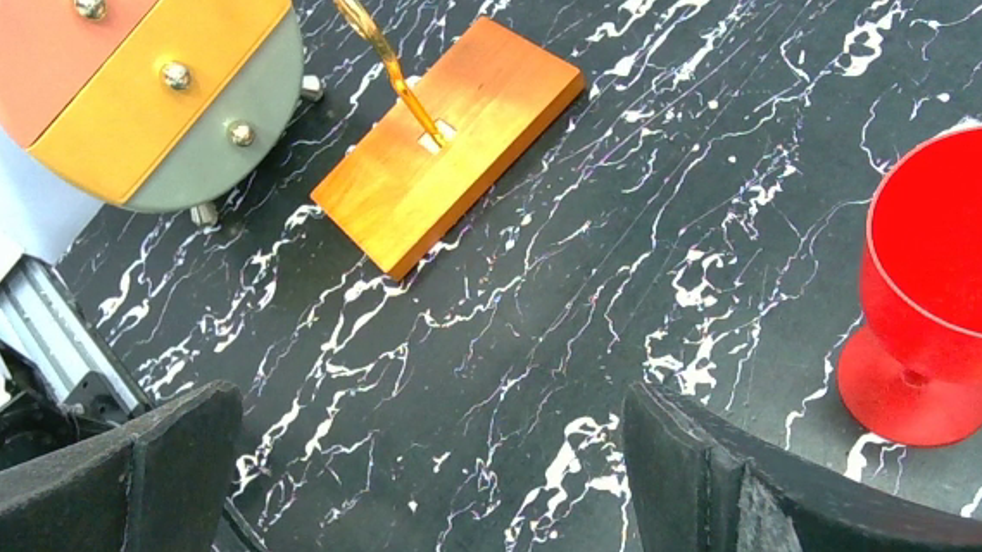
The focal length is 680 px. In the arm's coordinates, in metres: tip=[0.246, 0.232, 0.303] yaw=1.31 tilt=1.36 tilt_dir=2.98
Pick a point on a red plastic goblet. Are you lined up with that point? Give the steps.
Red plastic goblet: at (950, 276)
Where the gripper would land if it went straight down: (652, 547)
Gap right in the picture ≈ 0.156 m
Gap up in the picture ≈ 0.093 m
Picture right, in the arm's axes = (cos(yaw), sin(yaw)) = (cos(1.31), sin(1.31)) = (0.258, 0.966)
Picture up, in the arm's axes = (-sin(yaw), cos(yaw)) = (-0.966, 0.258)
Move = gap right × picture right + gap up × picture up = 0.156 × (0.258, 0.966) + 0.093 × (-0.966, 0.258) = (-0.050, 0.175) m
Goal = tip + move = (0.246, 0.232) + (-0.050, 0.175) = (0.196, 0.407) m
Length of the move = √((-0.050)² + 0.175²) = 0.182 m
Lined up (within 0.02 m)? 0.182 ≥ 0.02, so no
